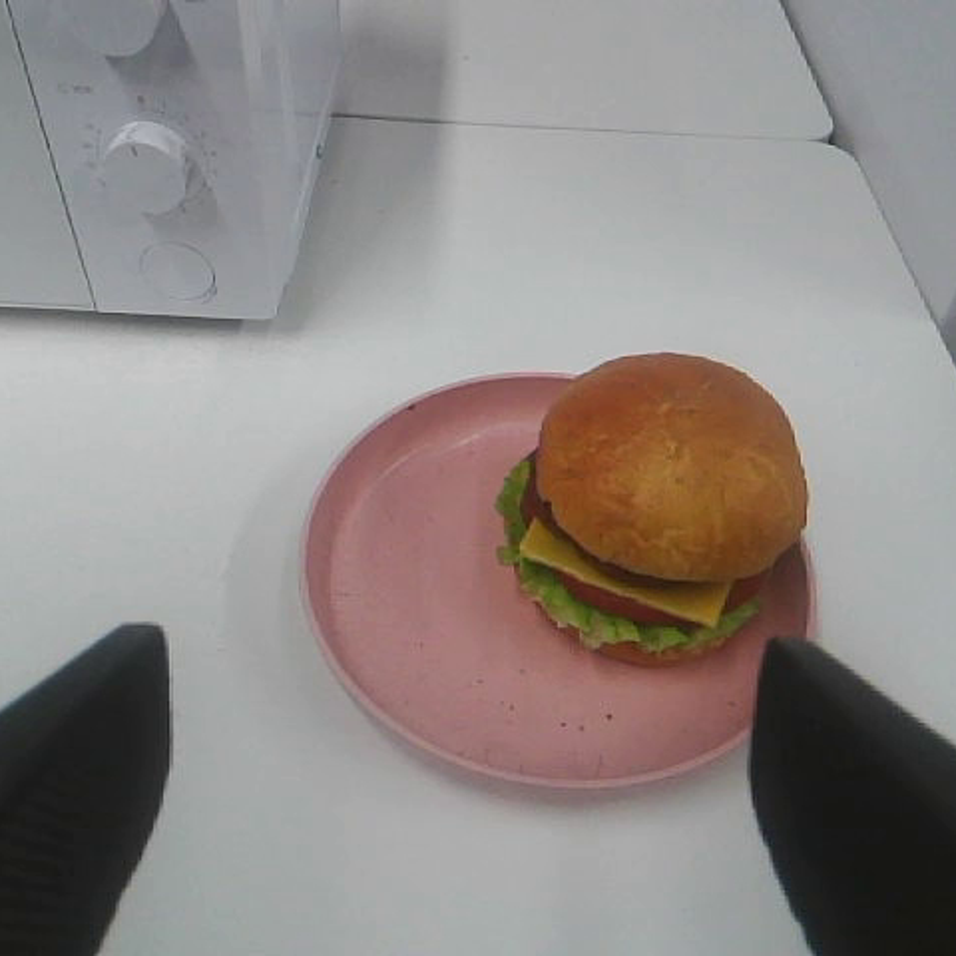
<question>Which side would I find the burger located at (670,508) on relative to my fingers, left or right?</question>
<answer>Right</answer>
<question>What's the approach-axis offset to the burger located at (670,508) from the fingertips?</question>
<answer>20.5 centimetres</answer>
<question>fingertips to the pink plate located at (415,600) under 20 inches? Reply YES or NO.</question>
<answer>YES</answer>
